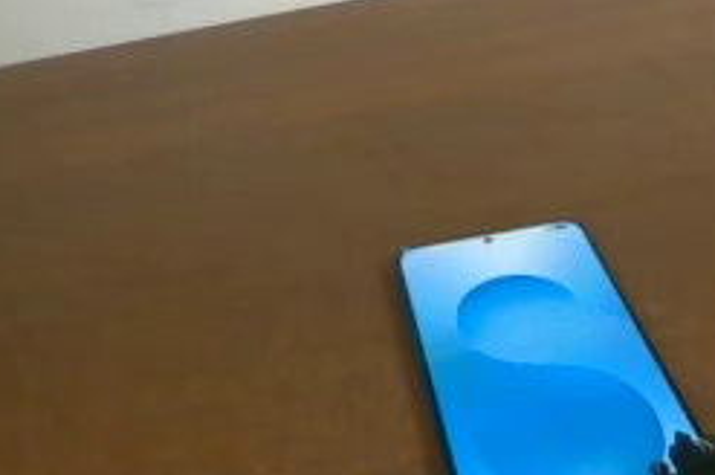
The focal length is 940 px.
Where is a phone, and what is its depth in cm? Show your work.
Location: (560, 412)
Edges: (446, 450), (676, 392)
Size in the image = sqrt((676 - 446)**2 + (450 - 392)**2) = 237 px
Real size ~ 7.5 cm
Depth = focal length * real size / size in the image = 940 * 7.5 / 237 = 29.7 cm
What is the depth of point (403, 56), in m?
0.54
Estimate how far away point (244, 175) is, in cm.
46.3
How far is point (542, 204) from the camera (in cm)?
40.1
